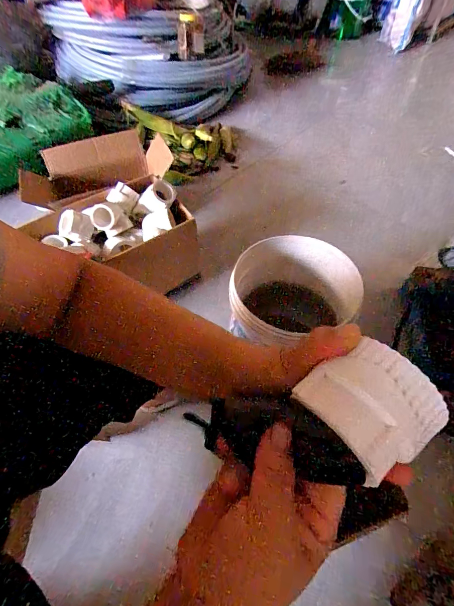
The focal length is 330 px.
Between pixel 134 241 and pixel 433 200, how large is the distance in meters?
1.188

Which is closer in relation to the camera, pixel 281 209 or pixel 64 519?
pixel 64 519

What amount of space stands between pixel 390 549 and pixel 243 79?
6.049 feet

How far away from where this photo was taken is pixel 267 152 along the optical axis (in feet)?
5.423

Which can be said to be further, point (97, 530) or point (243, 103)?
point (243, 103)

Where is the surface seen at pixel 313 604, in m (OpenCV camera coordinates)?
(0.151, 0.533, 0.617)

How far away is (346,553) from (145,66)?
1896mm

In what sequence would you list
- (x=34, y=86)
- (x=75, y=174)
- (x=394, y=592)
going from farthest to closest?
(x=34, y=86) > (x=75, y=174) > (x=394, y=592)

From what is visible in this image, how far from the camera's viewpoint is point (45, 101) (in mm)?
1330

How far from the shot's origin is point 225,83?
1.594m

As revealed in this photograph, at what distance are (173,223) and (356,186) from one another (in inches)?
35.64

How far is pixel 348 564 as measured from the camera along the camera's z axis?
2.154 ft

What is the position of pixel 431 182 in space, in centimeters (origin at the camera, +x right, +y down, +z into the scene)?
(79.6, -47.8, 133.2)

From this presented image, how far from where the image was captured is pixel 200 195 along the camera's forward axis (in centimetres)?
139.6

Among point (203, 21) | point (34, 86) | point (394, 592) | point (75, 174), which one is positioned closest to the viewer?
point (394, 592)

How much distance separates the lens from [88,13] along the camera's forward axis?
1377 millimetres

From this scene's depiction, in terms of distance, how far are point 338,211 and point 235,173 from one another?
1.544 feet

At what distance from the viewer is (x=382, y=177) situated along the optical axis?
4.528 ft

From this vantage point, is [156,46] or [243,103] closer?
[156,46]

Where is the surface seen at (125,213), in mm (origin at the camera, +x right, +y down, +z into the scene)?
(-283, -250, 896)

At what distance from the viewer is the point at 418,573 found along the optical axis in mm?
621

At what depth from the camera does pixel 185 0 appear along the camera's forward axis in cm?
151.4

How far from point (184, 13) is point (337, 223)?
117.5 cm
